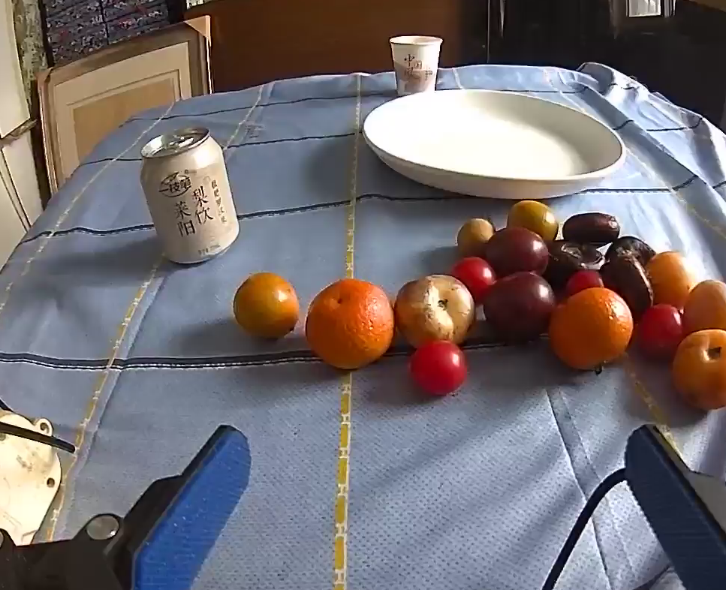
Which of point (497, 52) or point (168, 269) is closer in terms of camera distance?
point (168, 269)

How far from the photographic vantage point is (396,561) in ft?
0.51

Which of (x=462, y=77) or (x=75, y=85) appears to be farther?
(x=75, y=85)

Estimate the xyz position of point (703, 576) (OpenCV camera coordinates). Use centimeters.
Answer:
(5.8, 5.1, 5.4)

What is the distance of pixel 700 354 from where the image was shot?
7.30 inches

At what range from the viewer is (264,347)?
0.26 m

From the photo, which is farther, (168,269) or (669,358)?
(168,269)

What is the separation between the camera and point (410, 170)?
1.180 ft

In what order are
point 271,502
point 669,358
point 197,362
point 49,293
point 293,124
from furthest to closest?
point 293,124
point 49,293
point 197,362
point 669,358
point 271,502

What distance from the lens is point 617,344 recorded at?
20.5cm

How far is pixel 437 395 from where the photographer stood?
22.3 cm

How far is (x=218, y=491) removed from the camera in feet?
0.32

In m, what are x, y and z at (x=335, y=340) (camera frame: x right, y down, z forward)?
(-0.013, 0.022, 0.226)

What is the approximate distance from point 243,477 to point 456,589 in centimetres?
9.3

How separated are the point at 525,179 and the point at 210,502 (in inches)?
12.02

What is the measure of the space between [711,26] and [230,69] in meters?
1.65

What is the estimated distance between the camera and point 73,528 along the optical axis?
0.18 metres

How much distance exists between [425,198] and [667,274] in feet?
0.67

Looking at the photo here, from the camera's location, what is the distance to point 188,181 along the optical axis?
293 millimetres

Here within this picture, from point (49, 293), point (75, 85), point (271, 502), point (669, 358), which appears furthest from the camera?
point (75, 85)

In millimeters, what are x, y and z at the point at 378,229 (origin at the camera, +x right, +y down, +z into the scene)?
(11, -49, 346)

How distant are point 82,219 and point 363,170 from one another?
294mm

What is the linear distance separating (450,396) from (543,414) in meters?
0.05
